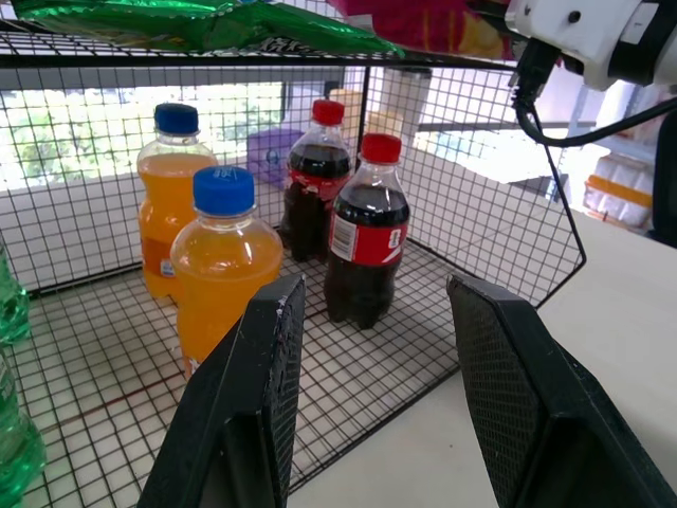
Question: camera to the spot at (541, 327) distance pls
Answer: Around 0.072 meters.

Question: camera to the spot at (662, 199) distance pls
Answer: Around 1.075 meters.

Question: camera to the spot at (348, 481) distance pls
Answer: Around 0.233 meters.

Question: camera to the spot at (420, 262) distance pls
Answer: Around 0.446 meters.

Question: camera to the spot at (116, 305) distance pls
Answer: Around 0.342 meters.

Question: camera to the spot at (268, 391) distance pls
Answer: Around 0.062 meters.

